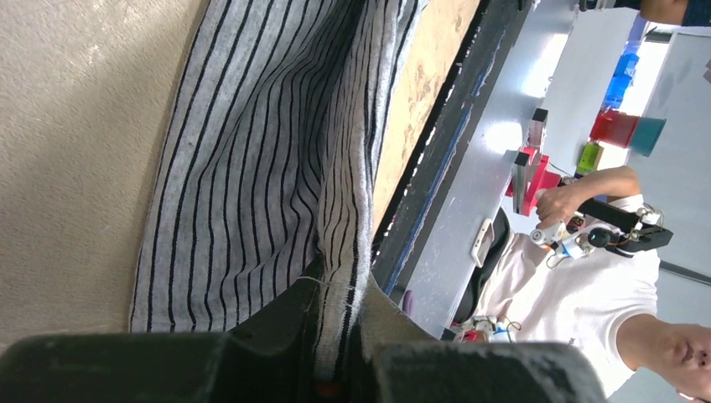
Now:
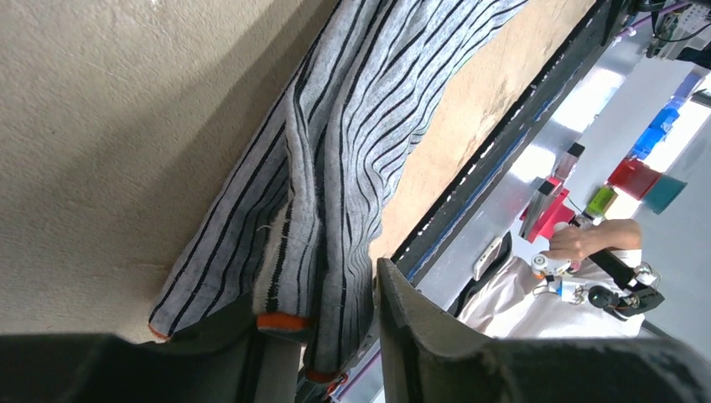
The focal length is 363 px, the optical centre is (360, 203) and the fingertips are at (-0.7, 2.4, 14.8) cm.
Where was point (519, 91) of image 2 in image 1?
[443, 72]
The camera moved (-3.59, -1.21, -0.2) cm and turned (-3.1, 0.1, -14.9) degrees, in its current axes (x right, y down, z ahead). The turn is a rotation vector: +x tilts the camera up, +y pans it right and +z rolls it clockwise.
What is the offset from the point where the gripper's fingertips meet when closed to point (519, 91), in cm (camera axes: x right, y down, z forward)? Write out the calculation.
In image 1: (443, 72)
Lens distortion: small
Corrected for the turn = (443, 72) rotated by (3.1, -0.1, 14.9) degrees = (478, 76)
Shift in x = 478 - 519 = -41 px
Pixels from centre = 478 - 360 = 118 px
Depth = (focal length * move right - pixels from centre * move ahead) / shift = (363 * (-3.59) - 118 * (-0.2)) / (-41) = (-1303.17 - (-23.6)) / (-41) = -1279.57 / (-41) = 31.2 cm
Right of the camera = (x - centre x) * depth / focal length = (519 - 360) * 31.2 / 363 = 13.7 cm
Down from the camera = (y - centre y) * depth / focal length = (91 - 203) * 31.2 / 363 = -9.6 cm
Offset = (right, down, depth) - fingertips = (13.7, -9.6, 31.2) - (-0.7, 2.4, 14.8) = (14.4, -12.0, 16.4) cm
Between the fingers? no
